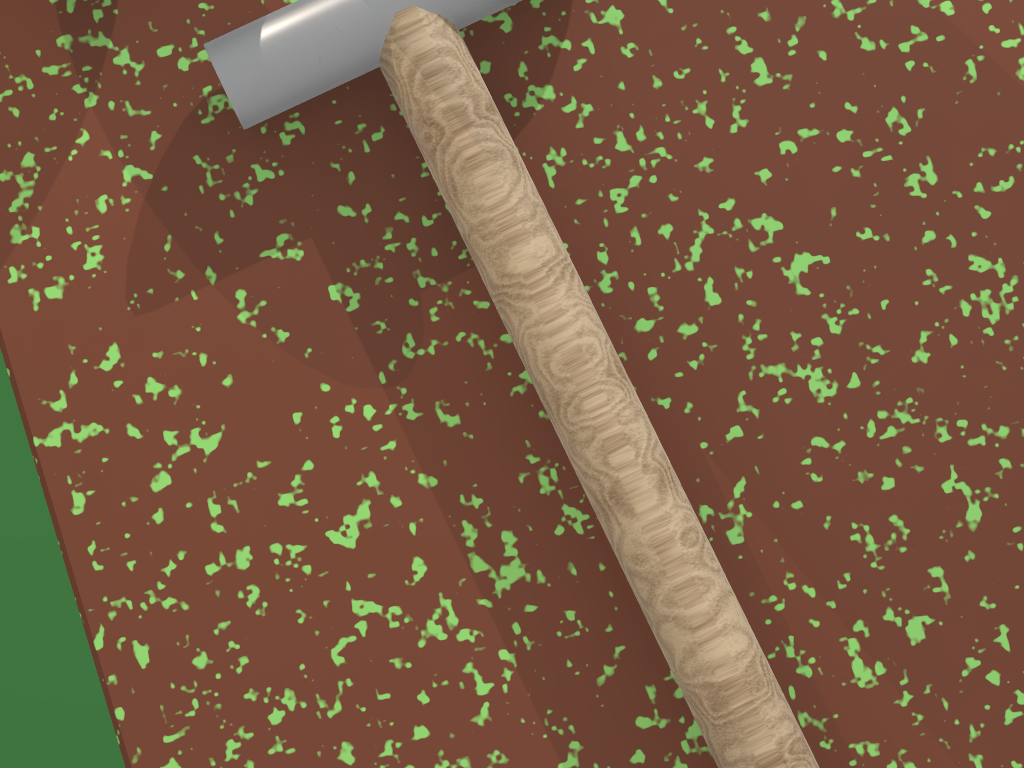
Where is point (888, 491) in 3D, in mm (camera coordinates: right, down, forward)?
(107, 30, 618)

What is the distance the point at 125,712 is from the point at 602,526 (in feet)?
0.472

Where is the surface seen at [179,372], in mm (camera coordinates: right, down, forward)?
(-95, -3, 623)

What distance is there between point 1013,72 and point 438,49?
0.168 metres

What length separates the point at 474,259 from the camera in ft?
2.007

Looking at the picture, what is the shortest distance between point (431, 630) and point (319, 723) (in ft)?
0.133

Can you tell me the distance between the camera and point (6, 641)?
152.1cm

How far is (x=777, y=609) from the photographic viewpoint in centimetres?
61.4

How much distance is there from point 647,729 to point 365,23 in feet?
0.698

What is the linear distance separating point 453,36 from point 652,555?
156 millimetres

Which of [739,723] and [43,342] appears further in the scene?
[43,342]

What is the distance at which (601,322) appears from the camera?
610 millimetres

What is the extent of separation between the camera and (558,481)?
619 mm

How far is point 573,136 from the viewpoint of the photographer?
63.1 centimetres

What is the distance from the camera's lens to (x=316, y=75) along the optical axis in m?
0.612

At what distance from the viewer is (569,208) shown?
629 millimetres

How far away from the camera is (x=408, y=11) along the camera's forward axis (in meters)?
0.610

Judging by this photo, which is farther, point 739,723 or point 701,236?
point 701,236

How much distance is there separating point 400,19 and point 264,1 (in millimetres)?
50

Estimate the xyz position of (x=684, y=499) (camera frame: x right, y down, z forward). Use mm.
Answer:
(47, 32, 599)
